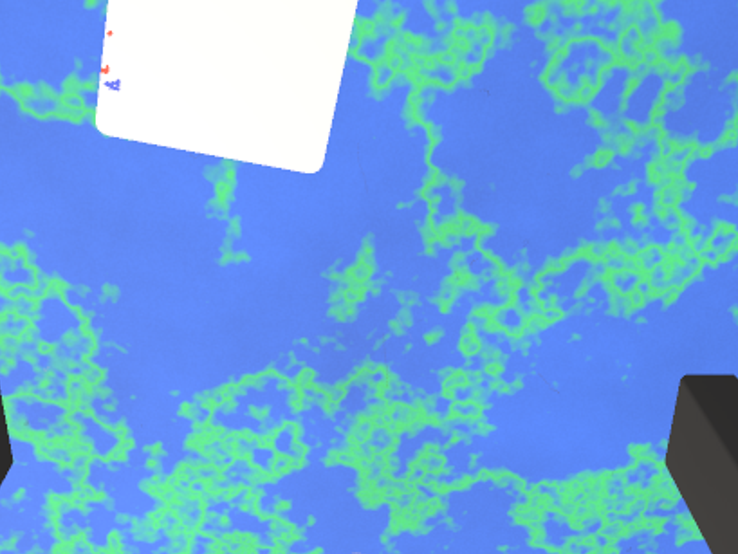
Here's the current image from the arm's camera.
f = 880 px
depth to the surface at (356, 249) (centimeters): 22.3
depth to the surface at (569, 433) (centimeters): 25.2
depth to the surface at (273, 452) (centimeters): 24.8
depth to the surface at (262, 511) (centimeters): 25.7
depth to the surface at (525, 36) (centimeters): 20.3
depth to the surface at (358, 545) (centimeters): 26.4
